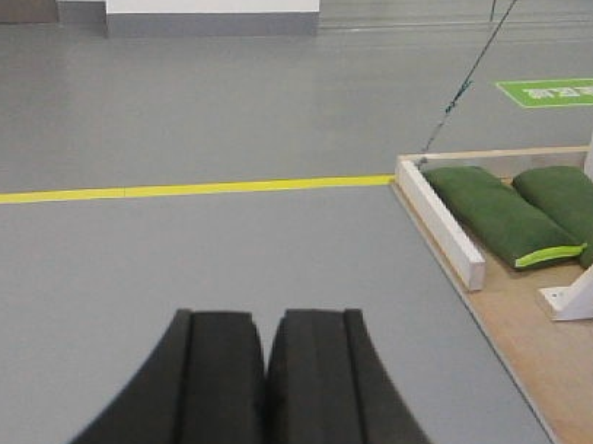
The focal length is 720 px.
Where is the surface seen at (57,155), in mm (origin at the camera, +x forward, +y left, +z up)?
(2153, 723, 203)

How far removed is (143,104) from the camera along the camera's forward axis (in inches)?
98.79

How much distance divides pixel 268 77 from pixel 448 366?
1.637 metres

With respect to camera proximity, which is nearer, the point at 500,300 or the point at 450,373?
the point at 450,373

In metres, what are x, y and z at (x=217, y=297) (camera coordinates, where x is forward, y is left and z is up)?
(1.581, 0.172, -0.165)

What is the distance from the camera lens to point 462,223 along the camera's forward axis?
1831 mm

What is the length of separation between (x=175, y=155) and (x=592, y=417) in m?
1.358

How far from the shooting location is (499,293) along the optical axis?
159.9 cm

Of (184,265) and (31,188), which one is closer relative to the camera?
(184,265)

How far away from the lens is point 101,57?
2.916 m

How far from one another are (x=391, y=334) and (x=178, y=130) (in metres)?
1.145

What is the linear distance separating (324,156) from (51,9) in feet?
5.980

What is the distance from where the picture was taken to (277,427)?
0.343 ft

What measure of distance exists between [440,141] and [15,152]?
133.4cm

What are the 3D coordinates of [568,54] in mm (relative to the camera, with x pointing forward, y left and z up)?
(3097, -1162, 718)

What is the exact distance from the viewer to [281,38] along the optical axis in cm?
320.3

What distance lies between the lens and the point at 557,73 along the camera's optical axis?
114.08 inches

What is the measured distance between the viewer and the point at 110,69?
2815 mm

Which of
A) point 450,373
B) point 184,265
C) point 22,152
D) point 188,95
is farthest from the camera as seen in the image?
point 188,95

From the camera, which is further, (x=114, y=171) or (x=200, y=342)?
(x=114, y=171)

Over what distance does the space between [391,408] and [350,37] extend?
3241mm

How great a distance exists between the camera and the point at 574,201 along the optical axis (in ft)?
5.894

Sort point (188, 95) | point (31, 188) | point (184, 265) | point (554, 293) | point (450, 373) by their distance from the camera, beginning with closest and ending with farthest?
1. point (450, 373)
2. point (554, 293)
3. point (184, 265)
4. point (31, 188)
5. point (188, 95)
